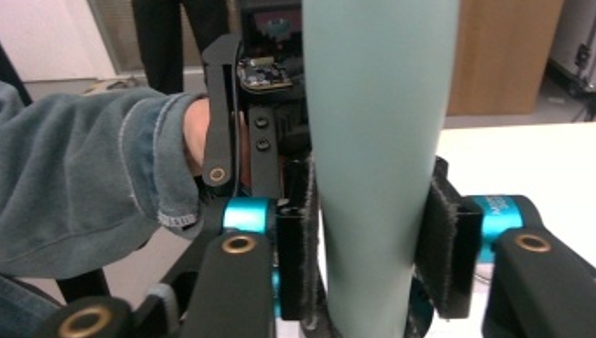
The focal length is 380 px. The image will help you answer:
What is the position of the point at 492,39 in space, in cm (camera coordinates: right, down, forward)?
(87.7, -58.6, 164.5)

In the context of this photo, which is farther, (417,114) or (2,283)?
(2,283)

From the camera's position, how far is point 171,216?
0.827ft

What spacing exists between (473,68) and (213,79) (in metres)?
1.85

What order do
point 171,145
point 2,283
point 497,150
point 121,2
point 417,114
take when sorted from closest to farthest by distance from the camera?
1. point 417,114
2. point 171,145
3. point 2,283
4. point 497,150
5. point 121,2

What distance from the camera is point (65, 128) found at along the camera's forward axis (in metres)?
0.28

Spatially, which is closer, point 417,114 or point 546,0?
point 417,114

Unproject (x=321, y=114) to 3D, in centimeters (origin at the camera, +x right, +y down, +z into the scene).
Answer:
(0.4, -1.0, 6.9)

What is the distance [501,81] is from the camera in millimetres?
1747

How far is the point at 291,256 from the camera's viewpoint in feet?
0.24

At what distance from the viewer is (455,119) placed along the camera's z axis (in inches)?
72.79

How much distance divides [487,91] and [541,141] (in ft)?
4.69

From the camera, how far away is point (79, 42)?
2.73 metres

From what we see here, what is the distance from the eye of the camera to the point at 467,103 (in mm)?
1829

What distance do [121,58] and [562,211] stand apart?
298.1 centimetres

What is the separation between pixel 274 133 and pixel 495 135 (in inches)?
19.88

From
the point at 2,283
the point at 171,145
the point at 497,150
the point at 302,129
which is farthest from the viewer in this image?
the point at 497,150

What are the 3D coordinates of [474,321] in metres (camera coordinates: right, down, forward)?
(0.150, 0.129, 0.311)

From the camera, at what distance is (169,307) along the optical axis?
0.210ft

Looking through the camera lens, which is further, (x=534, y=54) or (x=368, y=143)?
(x=534, y=54)

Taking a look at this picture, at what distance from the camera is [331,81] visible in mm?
64

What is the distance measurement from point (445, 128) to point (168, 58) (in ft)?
4.20

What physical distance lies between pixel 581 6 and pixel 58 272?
2.29 metres
